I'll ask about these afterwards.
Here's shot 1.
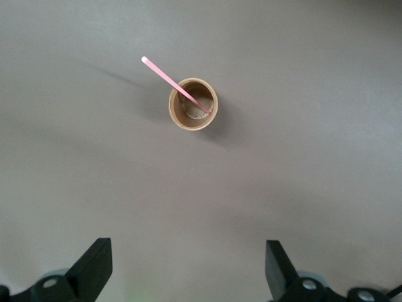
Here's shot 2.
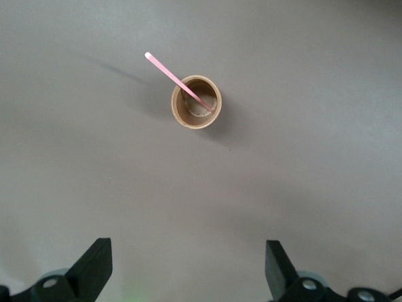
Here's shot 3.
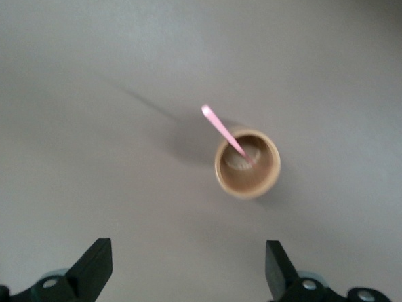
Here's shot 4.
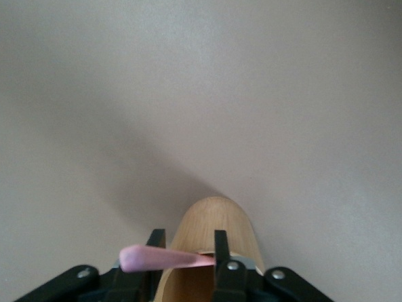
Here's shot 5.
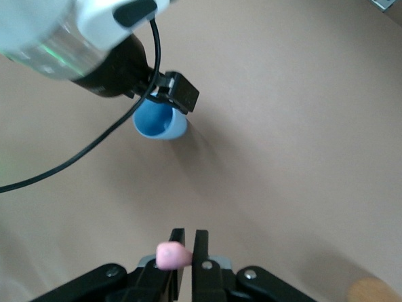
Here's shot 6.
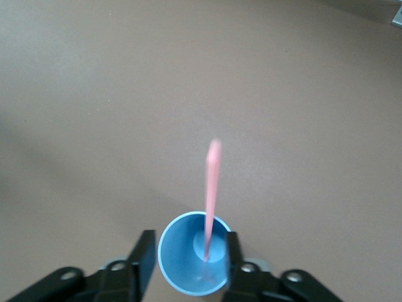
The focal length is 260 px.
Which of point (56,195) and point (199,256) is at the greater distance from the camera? point (56,195)
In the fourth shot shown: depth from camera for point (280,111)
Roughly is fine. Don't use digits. twenty-eight centimetres
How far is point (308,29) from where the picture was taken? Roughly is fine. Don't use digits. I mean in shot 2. forty-nine centimetres
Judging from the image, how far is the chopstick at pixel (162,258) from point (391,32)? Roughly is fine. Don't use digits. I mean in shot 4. thirty-one centimetres
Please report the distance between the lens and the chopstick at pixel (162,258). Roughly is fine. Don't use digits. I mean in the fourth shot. twelve centimetres
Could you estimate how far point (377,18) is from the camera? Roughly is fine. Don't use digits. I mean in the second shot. forty-eight centimetres
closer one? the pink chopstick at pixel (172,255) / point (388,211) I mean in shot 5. the pink chopstick at pixel (172,255)
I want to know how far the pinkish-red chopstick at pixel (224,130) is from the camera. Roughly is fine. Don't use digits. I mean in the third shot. thirty-two centimetres
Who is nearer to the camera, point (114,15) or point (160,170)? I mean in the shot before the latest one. point (114,15)
